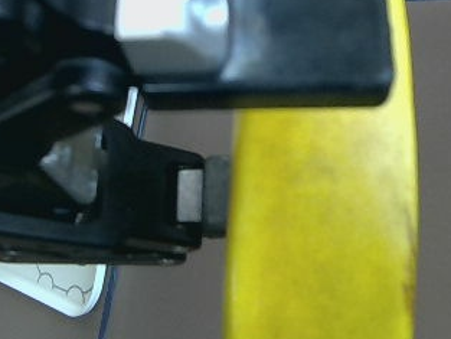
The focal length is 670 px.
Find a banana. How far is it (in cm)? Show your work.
Position in the image: (322, 227)
Edges: (236, 136), (415, 143)
Apparent size = sqrt((415 - 236)^2 + (143 - 136)^2) = 179 px
Actual size ≈ 3.4 cm
Depth = focal length * actual size / apparent size = 670 * 3.4 / 179 = 12.7 cm
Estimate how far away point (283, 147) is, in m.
0.124
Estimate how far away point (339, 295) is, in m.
0.118
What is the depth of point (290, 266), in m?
0.120
